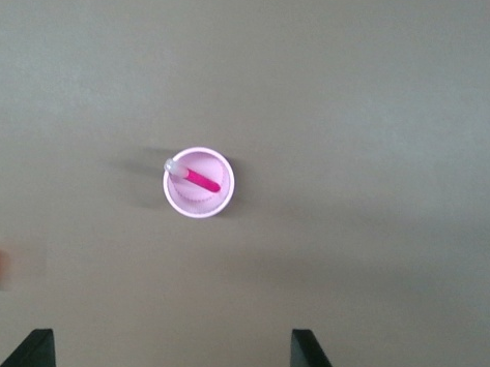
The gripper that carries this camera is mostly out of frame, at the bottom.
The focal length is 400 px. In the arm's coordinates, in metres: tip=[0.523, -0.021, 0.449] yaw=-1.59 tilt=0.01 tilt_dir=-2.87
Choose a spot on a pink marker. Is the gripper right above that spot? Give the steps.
Pink marker: at (173, 167)
Going straight down, the gripper lands at: (191, 217)
Gap right in the picture ≈ -0.019 m
Gap up in the picture ≈ 0.076 m
Picture right, in the arm's axes = (cos(yaw), sin(yaw)) = (cos(-1.59), sin(-1.59)) = (-0.019, -1.000)
Picture up, in the arm's axes = (-sin(yaw), cos(yaw)) = (1.000, -0.019)
Move = gap right × picture right + gap up × picture up = -0.019 × (-0.019, -1.000) + 0.076 × (1.000, -0.019) = (0.076, 0.018) m
Goal = tip + move = (0.523, -0.021) + (0.076, 0.018) = (0.599, -0.003) m
Length of the move = √(0.076² + 0.018²) = 0.078 m
Lined up (within 0.02 m)? 0.078 ≥ 0.02, so no
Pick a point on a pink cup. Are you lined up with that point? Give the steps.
Pink cup: at (197, 204)
Going straight down, the gripper lands at: (191, 217)
Gap right in the picture ≈ 0.010 m
Gap up in the picture ≈ 0.022 m
Picture right, in the arm's axes = (cos(yaw), sin(yaw)) = (cos(-1.59), sin(-1.59)) = (-0.019, -1.000)
Picture up, in the arm's axes = (-sin(yaw), cos(yaw)) = (1.000, -0.019)
Move = gap right × picture right + gap up × picture up = 0.010 × (-0.019, -1.000) + 0.022 × (1.000, -0.019) = (0.022, -0.010) m
Goal = tip + move = (0.523, -0.021) + (0.022, -0.010) = (0.545, -0.031) m
Length of the move = √(0.022² + (-0.010)²) = 0.024 m
Lined up (within 0.02 m)? 0.024 ≥ 0.02, so no
